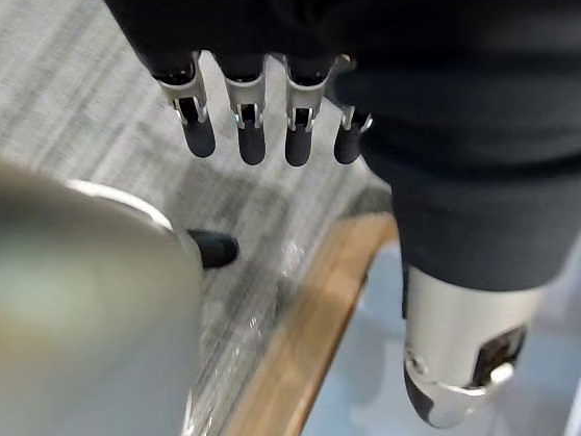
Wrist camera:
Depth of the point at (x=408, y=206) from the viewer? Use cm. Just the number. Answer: 6.3
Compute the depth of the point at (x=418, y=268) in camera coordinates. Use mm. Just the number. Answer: 67
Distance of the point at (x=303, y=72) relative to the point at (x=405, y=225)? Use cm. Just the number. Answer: 9.1
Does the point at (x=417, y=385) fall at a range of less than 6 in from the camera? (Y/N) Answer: Y.
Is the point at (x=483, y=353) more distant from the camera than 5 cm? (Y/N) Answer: Y.
